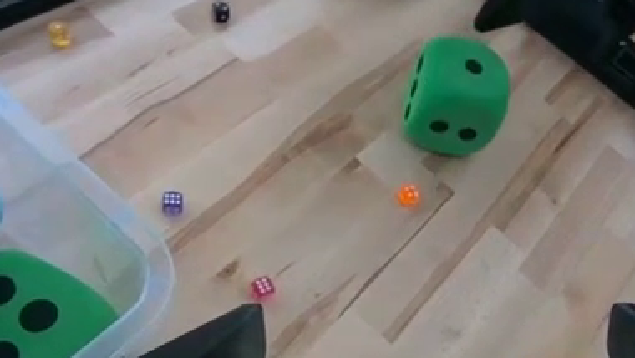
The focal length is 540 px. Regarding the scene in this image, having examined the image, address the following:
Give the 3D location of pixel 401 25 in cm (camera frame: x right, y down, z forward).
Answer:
(9.3, -16.5, 59.6)

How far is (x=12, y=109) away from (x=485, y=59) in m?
0.348

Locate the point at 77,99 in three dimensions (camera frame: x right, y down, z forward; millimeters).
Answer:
(-187, -61, 465)

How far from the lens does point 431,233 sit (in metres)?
0.461

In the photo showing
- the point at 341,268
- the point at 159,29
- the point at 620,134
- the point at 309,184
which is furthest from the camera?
the point at 620,134

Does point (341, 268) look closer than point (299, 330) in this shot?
No

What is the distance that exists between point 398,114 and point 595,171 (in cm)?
22.1

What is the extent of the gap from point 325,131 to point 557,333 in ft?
0.888

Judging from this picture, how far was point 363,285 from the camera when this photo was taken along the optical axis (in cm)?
42.3

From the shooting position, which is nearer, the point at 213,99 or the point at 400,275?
the point at 400,275

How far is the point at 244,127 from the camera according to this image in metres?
0.482

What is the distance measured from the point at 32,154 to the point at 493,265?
35.0cm

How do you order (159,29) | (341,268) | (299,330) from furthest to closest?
(159,29) > (341,268) > (299,330)

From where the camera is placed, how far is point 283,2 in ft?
1.891

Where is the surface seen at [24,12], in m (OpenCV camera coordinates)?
(-0.240, -0.136, 0.497)

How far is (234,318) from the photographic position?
9.8cm

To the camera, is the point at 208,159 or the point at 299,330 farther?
the point at 208,159

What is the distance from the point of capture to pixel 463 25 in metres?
0.619

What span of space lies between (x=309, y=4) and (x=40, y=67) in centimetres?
25.7

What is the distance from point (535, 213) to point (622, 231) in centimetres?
9.9

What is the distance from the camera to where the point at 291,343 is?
387mm

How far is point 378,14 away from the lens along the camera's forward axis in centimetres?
59.8

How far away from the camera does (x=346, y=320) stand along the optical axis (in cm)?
40.4
